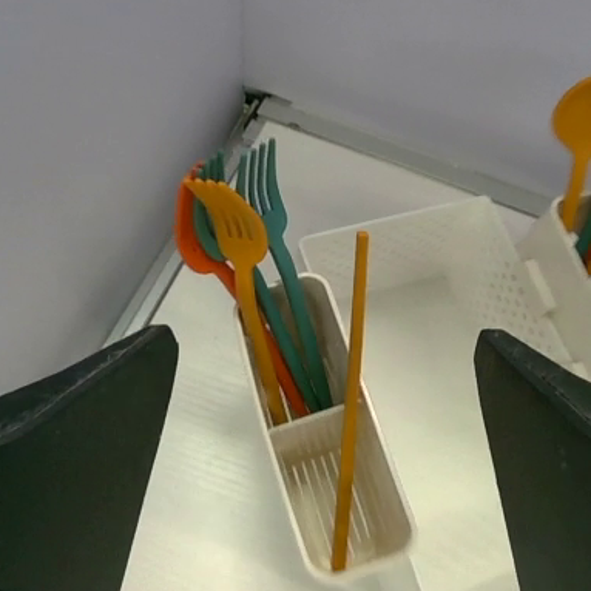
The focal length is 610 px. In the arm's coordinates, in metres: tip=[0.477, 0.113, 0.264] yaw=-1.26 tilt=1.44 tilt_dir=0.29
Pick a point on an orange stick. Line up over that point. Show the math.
Orange stick: at (352, 400)
Spot straight below the gripper: (289, 483)
Gap right in the image ≈ 0.022 m
Gap up in the image ≈ 0.021 m
Image right, in the arm's axes = (cos(yaw), sin(yaw)) = (cos(-1.26), sin(-1.26)) = (0.306, -0.952)
Image up, in the arm's axes = (-sin(yaw), cos(yaw)) = (0.952, 0.306)
Move = gap right × image right + gap up × image up = 0.022 × (0.306, -0.952) + 0.021 × (0.952, 0.306) = (0.027, -0.015) m
Target = tip + move = (0.477, 0.113) + (0.027, -0.015) = (0.504, 0.098) m
Length of the move = √(0.027² + (-0.015)²) = 0.031 m
Lined up to begin with (within 0.02 m)? 0.031 ≥ 0.02, so no
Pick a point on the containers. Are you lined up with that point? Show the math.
Containers: at (400, 227)
Spot straight below the gripper: (289, 483)
Gap right in the image ≈ 0.057 m
Gap up in the image ≈ 0.144 m
Image right, in the arm's axes = (cos(yaw), sin(yaw)) = (cos(-1.26), sin(-1.26)) = (0.306, -0.952)
Image up, in the arm's axes = (-sin(yaw), cos(yaw)) = (0.952, 0.306)
Move = gap right × image right + gap up × image up = 0.057 × (0.306, -0.952) + 0.144 × (0.952, 0.306) = (0.155, -0.010) m
Target = tip + move = (0.477, 0.113) + (0.155, -0.010) = (0.632, 0.103) m
Length of the move = √(0.155² + (-0.010)²) = 0.155 m
Lined up (within 0.02 m)? 0.155 ≥ 0.02, so no
